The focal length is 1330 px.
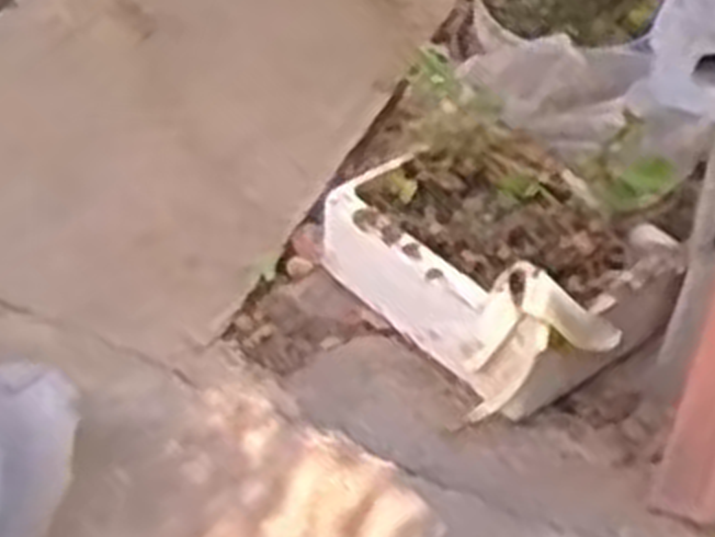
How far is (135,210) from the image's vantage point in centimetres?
147.4

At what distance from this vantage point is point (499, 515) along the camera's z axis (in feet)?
4.058

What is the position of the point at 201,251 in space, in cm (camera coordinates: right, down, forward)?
(-17.1, -1.9, 144.9)

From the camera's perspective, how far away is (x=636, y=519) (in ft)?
4.204

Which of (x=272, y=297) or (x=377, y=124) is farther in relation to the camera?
(x=377, y=124)

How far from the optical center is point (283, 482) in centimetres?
125.2

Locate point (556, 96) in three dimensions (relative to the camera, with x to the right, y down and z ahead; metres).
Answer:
(0.238, -0.207, 1.608)

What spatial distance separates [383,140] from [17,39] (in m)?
0.501

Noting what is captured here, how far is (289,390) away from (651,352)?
0.374 meters

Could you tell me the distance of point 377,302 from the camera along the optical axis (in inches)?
54.86

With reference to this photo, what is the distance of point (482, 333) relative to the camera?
129.6 cm

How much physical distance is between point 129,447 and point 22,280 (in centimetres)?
25.1

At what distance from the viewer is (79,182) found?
149.7 centimetres

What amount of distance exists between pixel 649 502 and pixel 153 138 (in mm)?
697

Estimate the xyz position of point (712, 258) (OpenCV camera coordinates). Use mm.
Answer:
(322, -10, 1233)

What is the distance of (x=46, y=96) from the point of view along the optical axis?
158.0cm

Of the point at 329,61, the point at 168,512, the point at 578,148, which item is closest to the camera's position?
the point at 168,512

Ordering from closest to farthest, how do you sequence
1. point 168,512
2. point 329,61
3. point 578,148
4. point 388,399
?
point 168,512, point 388,399, point 578,148, point 329,61

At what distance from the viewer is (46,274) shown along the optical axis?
1.414 meters

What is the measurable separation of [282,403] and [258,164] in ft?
1.147

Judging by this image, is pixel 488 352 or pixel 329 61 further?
pixel 329 61

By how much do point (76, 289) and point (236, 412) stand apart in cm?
22.9
